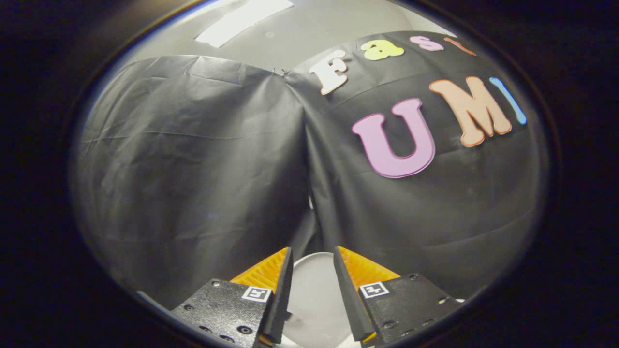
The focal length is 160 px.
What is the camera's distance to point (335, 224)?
58.2 centimetres

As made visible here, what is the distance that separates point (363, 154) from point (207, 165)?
584 mm

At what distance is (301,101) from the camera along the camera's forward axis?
84.4cm

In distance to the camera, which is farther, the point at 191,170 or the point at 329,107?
the point at 329,107

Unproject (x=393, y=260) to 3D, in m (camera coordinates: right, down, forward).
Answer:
(0.276, 0.331, 0.413)

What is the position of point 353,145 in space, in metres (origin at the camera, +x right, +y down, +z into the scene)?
(0.168, -0.153, 0.633)

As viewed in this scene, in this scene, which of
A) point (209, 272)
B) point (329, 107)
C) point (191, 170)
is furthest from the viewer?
point (329, 107)

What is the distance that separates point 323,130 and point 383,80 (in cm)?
41.3

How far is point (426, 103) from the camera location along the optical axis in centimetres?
40.2

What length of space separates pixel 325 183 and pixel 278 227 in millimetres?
280

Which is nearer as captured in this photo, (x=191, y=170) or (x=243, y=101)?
(x=191, y=170)

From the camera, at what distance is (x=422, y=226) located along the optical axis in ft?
1.266

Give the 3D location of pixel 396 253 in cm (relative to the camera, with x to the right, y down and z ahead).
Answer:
(28.3, 30.1, 41.3)

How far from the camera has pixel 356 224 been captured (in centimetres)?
54.3

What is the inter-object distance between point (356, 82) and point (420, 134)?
17.30 inches

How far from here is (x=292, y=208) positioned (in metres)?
0.559

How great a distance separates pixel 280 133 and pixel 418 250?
0.753 metres

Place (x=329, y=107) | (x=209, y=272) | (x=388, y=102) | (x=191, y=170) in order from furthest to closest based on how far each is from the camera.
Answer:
(x=329, y=107) > (x=388, y=102) > (x=191, y=170) > (x=209, y=272)

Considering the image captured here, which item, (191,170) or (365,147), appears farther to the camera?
(365,147)

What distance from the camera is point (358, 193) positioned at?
0.567m

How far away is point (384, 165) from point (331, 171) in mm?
222

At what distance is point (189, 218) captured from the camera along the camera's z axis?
32.4cm

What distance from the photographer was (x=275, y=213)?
0.499 m
